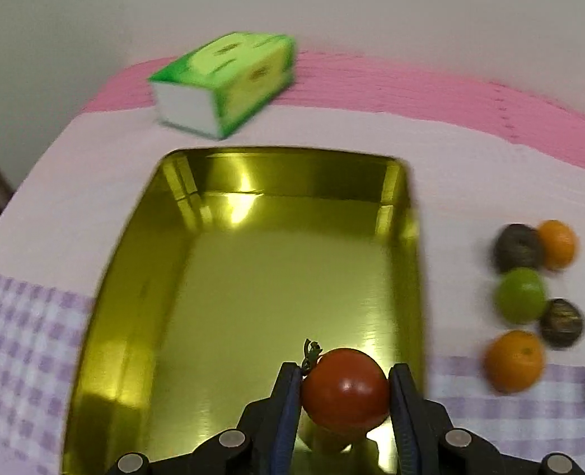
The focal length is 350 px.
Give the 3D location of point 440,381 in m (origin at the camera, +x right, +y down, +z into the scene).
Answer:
(0.086, 0.084, 0.177)

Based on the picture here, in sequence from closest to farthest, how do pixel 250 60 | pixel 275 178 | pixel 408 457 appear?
pixel 408 457
pixel 275 178
pixel 250 60

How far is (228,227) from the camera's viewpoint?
253 millimetres

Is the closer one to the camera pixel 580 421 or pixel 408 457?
pixel 408 457

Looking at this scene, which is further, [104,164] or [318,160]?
[104,164]

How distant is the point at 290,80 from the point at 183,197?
20.1 cm

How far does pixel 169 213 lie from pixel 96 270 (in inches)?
2.93

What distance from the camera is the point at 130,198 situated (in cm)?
28.4

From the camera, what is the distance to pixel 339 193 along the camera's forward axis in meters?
0.256

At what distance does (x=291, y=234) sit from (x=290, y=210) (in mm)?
22

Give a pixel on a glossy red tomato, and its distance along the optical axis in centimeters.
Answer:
(346, 389), 10.0 centimeters

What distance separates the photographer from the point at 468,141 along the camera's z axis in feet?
1.014

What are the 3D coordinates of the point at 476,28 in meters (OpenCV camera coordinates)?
(0.221, -0.285, 0.343)

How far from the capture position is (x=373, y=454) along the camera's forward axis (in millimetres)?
155

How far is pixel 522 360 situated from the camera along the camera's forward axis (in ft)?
0.503

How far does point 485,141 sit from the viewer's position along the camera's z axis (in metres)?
0.310

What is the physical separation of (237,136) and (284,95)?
86mm

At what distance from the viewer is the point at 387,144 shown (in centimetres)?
30.6
